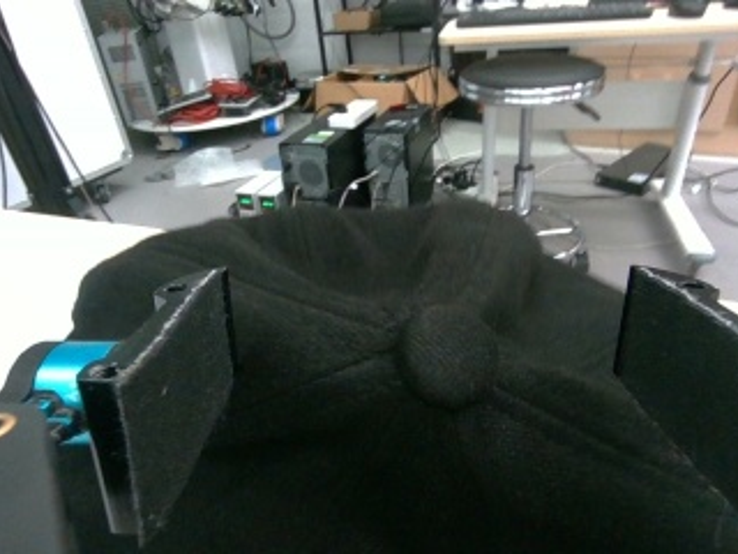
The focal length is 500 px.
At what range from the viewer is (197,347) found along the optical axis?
0.083 meters

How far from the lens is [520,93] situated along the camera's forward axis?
102.0 centimetres

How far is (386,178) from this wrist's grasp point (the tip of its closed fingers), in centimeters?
157.9

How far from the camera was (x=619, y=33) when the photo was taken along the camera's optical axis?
1.045m

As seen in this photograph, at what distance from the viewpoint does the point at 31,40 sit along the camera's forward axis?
1.777 metres

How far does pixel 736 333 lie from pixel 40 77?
89.74 inches

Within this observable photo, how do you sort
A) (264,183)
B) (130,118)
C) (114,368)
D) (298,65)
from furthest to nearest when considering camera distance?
(298,65) → (130,118) → (264,183) → (114,368)

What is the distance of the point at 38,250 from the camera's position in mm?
390

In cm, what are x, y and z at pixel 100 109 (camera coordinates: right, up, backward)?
(-110.4, 68.7, -205.7)

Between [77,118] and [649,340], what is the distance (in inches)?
91.83

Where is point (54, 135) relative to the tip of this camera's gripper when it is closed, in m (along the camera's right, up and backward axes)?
(-0.811, 0.367, -1.161)

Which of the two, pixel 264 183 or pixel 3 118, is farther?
pixel 264 183

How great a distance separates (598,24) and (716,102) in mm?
1191

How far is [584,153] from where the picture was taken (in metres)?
2.185

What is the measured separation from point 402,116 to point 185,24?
1609mm

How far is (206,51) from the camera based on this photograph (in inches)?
106.23

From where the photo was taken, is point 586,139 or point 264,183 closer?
point 264,183

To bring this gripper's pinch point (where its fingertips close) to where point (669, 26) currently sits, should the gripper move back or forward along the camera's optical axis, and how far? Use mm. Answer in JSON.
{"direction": "forward", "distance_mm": 908}

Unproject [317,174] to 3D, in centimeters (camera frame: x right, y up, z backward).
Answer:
(-15.6, 30.9, -151.3)

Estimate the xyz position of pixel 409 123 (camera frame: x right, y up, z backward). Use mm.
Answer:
(132, 499, -1632)

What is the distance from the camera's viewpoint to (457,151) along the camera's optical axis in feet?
7.659

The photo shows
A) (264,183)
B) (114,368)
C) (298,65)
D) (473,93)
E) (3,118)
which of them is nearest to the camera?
(114,368)

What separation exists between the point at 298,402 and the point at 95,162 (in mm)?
2334

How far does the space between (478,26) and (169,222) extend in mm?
1356

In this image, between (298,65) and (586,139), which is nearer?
(586,139)

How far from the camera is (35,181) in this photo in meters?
1.273

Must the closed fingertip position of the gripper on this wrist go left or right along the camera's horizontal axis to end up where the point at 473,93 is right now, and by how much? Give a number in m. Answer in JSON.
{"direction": "right", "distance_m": 0.217}
